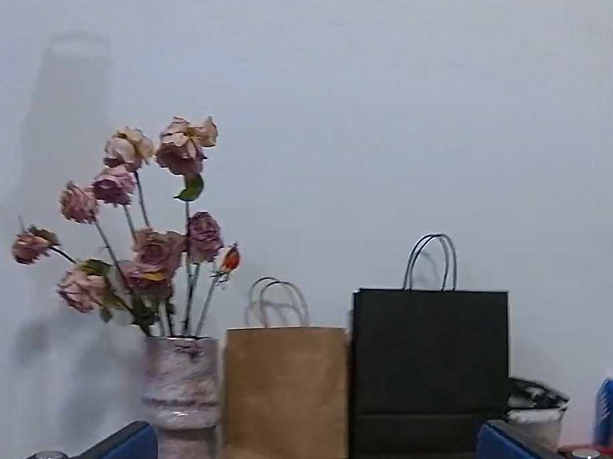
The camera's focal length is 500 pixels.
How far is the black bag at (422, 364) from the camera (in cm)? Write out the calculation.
Physical size ≈ 25.7 cm
Endpoints: (350, 364), (509, 364)
Size in pixels = 509 − 350 = 159 px
Depth = focal length × physical size / size in pixels = 500 × 25.7 / 159 = 80.8 cm
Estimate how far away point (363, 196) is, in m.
0.905
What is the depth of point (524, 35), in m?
0.941
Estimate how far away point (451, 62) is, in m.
0.932
